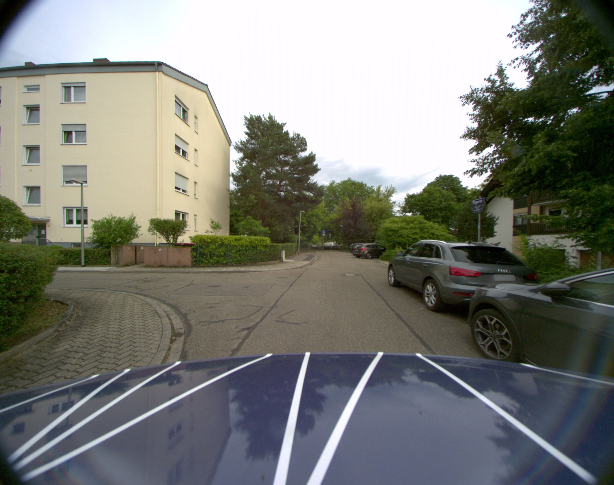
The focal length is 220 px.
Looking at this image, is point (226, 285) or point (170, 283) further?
point (170, 283)

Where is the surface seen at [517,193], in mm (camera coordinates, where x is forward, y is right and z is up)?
(5979, 5804, 1424)

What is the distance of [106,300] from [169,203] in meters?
11.4

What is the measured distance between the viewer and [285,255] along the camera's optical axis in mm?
16224

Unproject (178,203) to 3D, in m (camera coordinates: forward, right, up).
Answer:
(16.30, -9.78, 3.13)

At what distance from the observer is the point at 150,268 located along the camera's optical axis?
11.3 metres

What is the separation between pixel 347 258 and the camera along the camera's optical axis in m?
21.7

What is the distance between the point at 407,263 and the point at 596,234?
3.57 meters

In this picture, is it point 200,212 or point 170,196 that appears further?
point 200,212

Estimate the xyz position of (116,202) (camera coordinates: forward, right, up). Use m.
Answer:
(14.39, -12.81, 2.81)

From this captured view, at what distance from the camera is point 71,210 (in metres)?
14.6

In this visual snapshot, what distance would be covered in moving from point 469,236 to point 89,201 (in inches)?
1197

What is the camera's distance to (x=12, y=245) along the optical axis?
523 centimetres

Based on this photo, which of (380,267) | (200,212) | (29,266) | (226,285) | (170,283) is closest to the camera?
(29,266)

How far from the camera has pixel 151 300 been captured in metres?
6.03

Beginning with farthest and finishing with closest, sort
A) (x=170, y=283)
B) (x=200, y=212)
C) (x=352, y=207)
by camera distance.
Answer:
(x=352, y=207)
(x=200, y=212)
(x=170, y=283)

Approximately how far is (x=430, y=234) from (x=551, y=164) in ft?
47.9

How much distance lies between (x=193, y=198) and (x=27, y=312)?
55.4ft

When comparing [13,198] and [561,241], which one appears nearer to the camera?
[561,241]

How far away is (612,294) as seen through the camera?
67.0 inches

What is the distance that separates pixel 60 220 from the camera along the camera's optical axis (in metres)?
14.6

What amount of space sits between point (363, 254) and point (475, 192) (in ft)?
98.0

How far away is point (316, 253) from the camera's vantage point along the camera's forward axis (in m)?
28.0
